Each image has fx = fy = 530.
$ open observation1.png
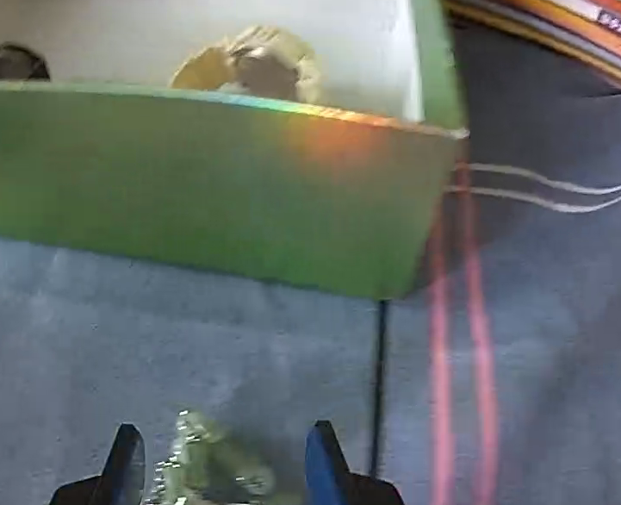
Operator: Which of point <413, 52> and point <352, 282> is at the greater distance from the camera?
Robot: point <413, 52>
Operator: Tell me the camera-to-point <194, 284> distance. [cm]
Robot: 17.8 cm
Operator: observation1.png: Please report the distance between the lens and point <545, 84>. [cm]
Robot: 27.1 cm
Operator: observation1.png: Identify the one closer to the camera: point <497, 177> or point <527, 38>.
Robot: point <497, 177>
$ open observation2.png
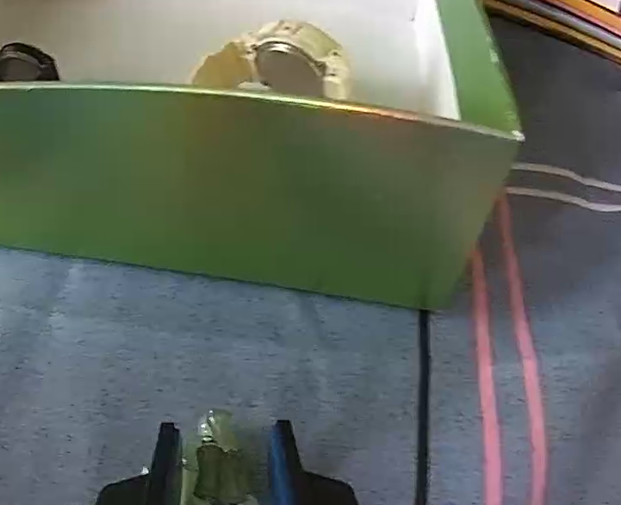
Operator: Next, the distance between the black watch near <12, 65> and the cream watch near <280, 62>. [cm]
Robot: 12.1 cm
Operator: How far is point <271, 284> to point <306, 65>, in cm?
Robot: 9.0 cm
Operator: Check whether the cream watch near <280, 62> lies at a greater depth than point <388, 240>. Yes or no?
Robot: yes
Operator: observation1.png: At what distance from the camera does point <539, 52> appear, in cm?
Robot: 29.1 cm
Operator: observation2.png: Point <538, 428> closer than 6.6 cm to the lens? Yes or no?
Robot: no
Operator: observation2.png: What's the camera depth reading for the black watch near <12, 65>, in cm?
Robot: 20.3 cm
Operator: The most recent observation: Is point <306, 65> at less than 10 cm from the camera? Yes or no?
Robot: no
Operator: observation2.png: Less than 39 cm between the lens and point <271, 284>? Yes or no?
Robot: yes
